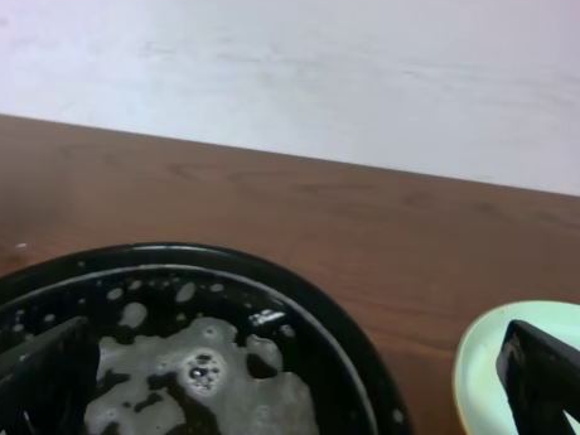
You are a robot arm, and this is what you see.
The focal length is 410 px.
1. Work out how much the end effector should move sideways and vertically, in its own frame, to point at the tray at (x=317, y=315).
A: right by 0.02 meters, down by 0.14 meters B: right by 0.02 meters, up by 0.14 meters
A
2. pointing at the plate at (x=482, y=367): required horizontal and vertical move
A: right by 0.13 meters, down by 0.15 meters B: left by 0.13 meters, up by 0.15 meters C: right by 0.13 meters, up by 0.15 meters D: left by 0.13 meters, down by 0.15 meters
A
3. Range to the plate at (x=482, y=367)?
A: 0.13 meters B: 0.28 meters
B
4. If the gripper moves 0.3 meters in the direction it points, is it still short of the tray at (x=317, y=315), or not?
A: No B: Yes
A
